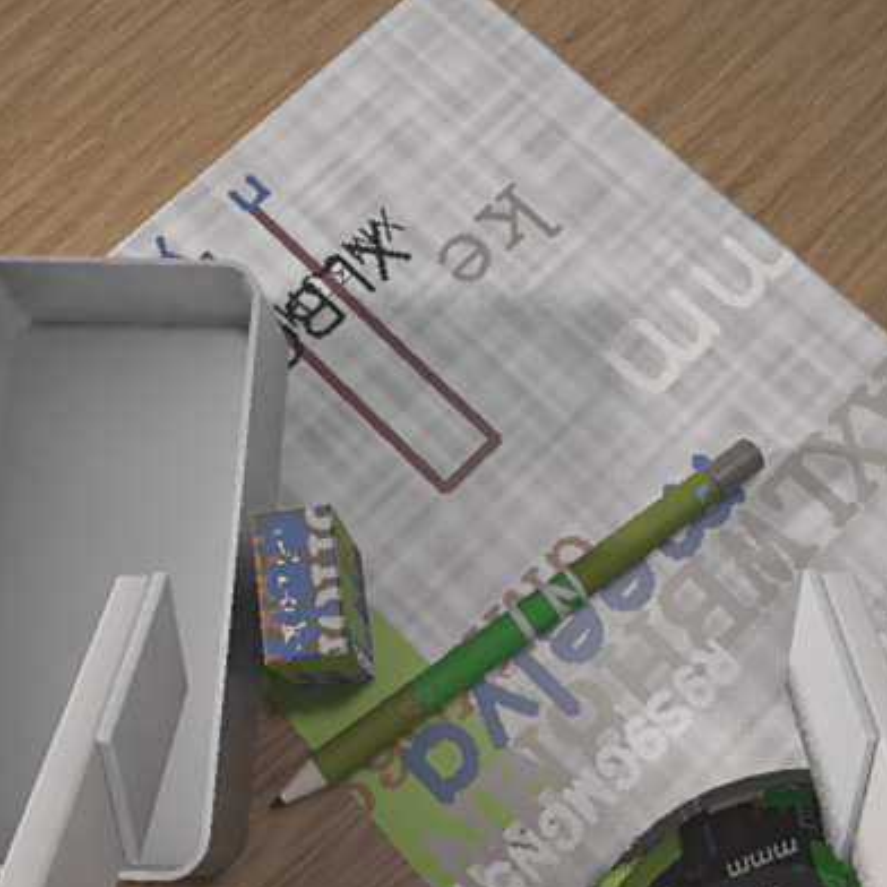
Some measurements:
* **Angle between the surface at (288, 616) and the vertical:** 90 degrees
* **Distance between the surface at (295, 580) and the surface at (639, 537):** 8.9 cm
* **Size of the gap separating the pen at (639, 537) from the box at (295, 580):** 0.6 cm
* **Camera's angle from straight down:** 17 degrees
